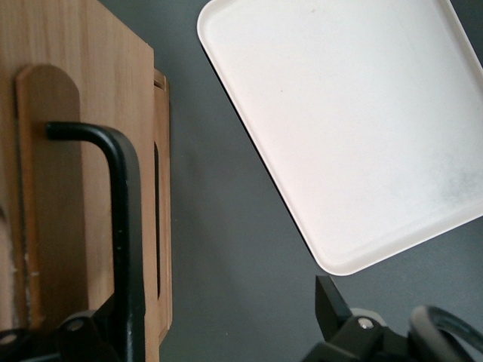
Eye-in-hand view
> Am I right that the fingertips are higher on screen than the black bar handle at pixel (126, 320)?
Yes.
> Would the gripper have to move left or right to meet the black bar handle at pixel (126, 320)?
Left.
